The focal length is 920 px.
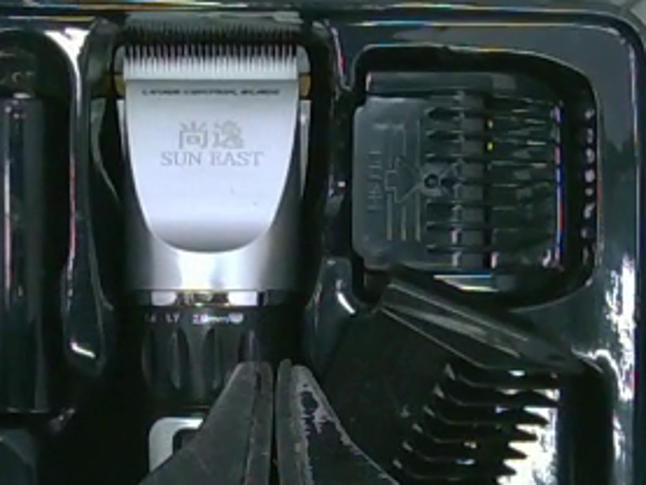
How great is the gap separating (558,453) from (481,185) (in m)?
0.059

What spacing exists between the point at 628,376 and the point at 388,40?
0.277 feet

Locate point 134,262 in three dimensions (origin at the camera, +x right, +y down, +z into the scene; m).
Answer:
(-0.040, 0.004, 0.190)

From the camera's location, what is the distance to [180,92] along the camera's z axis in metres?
0.200

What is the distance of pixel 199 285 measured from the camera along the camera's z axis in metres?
0.189

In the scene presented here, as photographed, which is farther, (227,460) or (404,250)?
(404,250)

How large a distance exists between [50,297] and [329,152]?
0.066 metres

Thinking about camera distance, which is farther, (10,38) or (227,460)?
(10,38)

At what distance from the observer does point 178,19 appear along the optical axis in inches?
7.73

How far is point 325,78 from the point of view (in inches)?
7.77

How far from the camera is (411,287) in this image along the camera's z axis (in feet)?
0.627

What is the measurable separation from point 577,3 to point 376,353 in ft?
0.268

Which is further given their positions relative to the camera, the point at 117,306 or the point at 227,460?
the point at 117,306

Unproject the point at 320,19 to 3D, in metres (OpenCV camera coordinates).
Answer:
(-0.001, -0.047, 0.194)

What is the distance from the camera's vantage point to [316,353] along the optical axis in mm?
189

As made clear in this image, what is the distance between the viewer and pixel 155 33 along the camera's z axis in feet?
0.651

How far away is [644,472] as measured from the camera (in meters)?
0.187

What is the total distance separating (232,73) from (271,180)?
2.7 cm

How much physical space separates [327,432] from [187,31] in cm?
11.7

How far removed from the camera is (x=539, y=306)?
19.2 cm

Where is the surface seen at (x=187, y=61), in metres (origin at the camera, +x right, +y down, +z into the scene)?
(-0.030, -0.040, 0.202)
